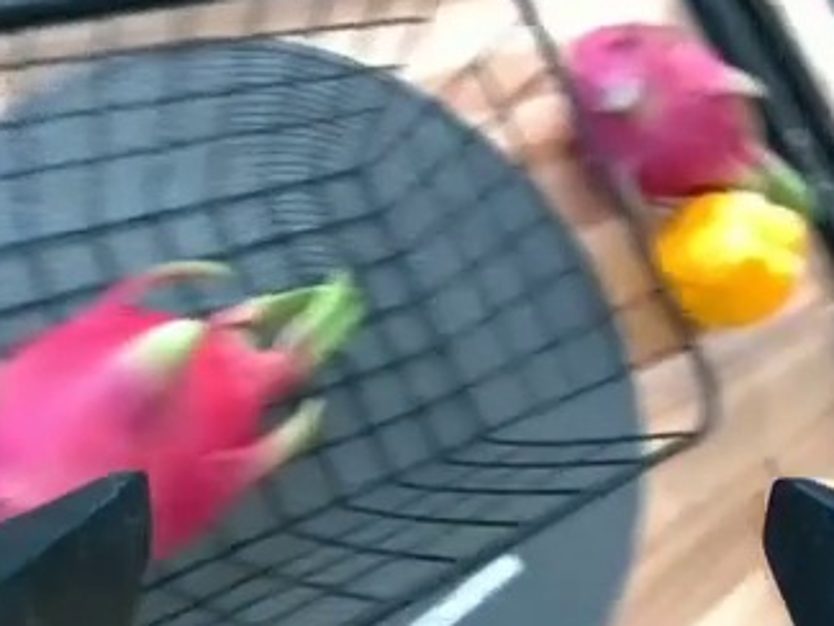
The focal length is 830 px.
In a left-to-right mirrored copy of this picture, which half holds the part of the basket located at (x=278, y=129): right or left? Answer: Right
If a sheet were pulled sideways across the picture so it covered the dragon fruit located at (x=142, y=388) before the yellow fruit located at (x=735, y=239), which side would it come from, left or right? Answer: Left
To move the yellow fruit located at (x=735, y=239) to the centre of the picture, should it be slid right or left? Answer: Left
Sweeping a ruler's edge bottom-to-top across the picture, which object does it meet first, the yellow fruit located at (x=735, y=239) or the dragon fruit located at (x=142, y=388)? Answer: The dragon fruit
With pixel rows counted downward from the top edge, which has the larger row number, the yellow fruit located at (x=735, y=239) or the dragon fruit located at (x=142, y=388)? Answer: The dragon fruit
